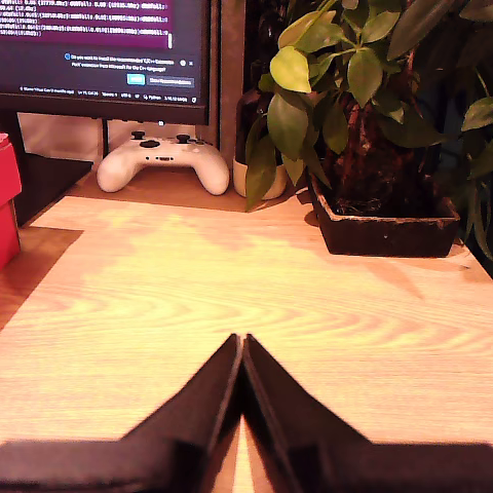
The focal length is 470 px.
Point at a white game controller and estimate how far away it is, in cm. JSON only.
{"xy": [163, 162], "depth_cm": 58.5}
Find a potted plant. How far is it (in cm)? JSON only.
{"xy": [391, 222], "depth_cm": 43.4}
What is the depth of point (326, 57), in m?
0.385
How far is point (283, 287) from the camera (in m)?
0.411
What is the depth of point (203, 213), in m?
0.535
